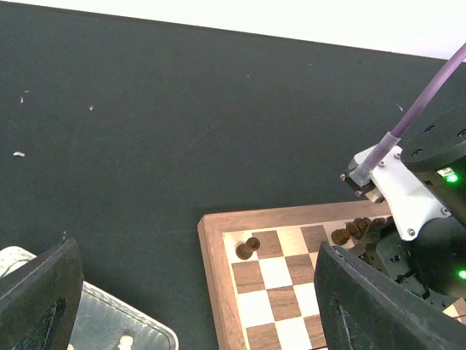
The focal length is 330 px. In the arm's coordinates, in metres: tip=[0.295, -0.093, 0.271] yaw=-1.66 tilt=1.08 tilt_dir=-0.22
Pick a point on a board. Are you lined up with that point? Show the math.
Board: at (263, 299)
Going straight down, the gripper lands at: (136, 342)
Offset right in the image ≈ 0.120 m
Offset up in the image ≈ 0.041 m
Image right, in the arm's axes = (cos(yaw), sin(yaw)) = (cos(-1.66), sin(-1.66)) = (-0.089, -0.996)
Image up, in the arm's axes = (-sin(yaw), cos(yaw)) = (0.996, -0.089)
Move = offset right × image right + offset up × image up = 0.120 × (-0.089, -0.996) + 0.041 × (0.996, -0.089) = (0.030, -0.123) m
New position = tip + move = (0.295, -0.093) + (0.030, -0.123) = (0.325, -0.216) m
Length of the move = √(0.030² + (-0.123)²) = 0.127 m
Lined up (within 0.02 m)? 0.127 ≥ 0.02, so no
